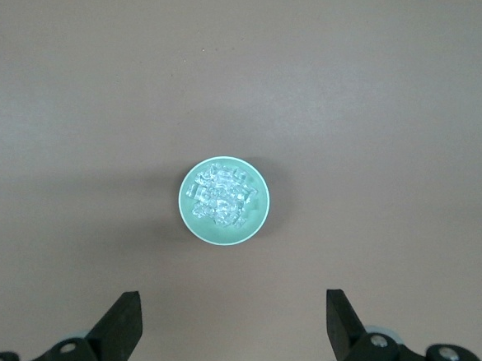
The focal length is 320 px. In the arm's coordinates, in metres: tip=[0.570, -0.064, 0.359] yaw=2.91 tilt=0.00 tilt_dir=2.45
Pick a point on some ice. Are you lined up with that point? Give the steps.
Ice: pixel (221, 191)
Where the gripper would land: (244, 193)
Error right in the picture ≈ -0.037 m
Error up in the picture ≈ 0.005 m
Picture right, in the arm's axes = (cos(yaw), sin(yaw)) = (cos(2.91), sin(2.91)) = (-0.973, 0.230)
Picture up, in the arm's axes = (-sin(yaw), cos(yaw)) = (-0.230, -0.973)
Move = error right × picture right + error up × picture up = -0.037 × (-0.973, 0.230) + 0.005 × (-0.230, -0.973) = (0.035, -0.013) m
New position = tip + move = (0.570, -0.064) + (0.035, -0.013) = (0.605, -0.077) m
Length of the move = √(0.035² + (-0.013)²) = 0.037 m
Lined up (within 0.02 m)? 0.037 ≥ 0.02, so no
